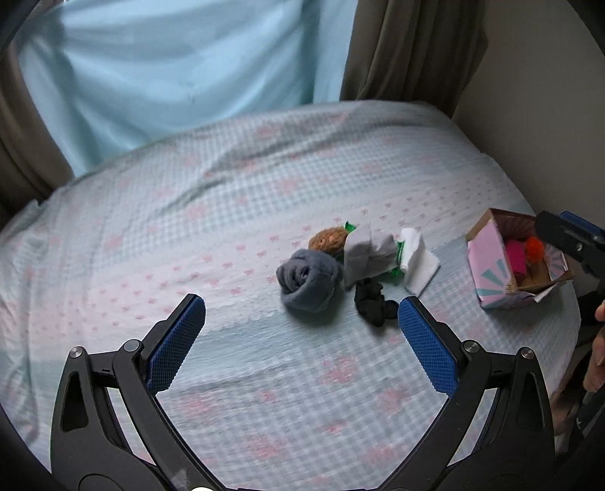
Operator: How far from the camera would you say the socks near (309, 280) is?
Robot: 0.290 meters.
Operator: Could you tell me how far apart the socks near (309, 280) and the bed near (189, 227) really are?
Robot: 0.258 meters.
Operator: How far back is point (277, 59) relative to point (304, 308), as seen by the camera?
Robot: 0.353 meters.
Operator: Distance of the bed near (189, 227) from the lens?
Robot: 0.403 meters.
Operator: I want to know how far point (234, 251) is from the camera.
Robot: 0.385 meters.
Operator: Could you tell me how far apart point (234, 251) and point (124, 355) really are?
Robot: 0.333 meters.
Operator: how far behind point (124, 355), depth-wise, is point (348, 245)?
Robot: 0.284 meters.
